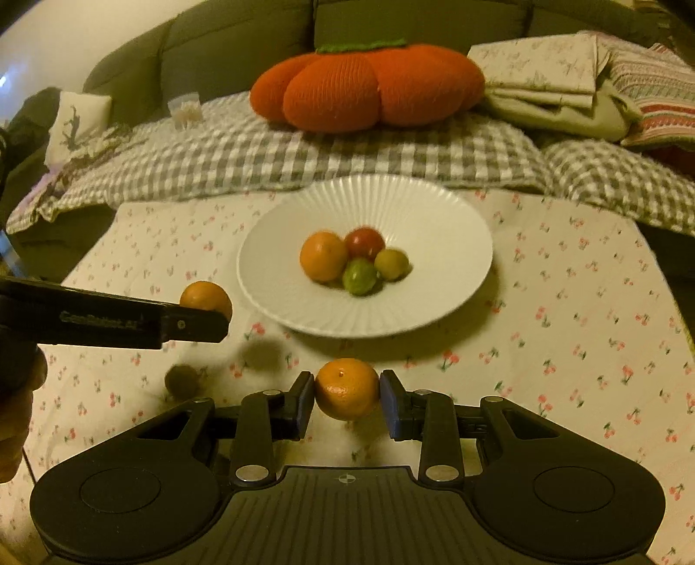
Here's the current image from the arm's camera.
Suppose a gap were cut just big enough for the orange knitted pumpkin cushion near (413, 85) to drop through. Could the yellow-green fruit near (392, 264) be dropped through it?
Yes

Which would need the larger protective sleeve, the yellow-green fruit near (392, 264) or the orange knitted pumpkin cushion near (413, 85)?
The orange knitted pumpkin cushion

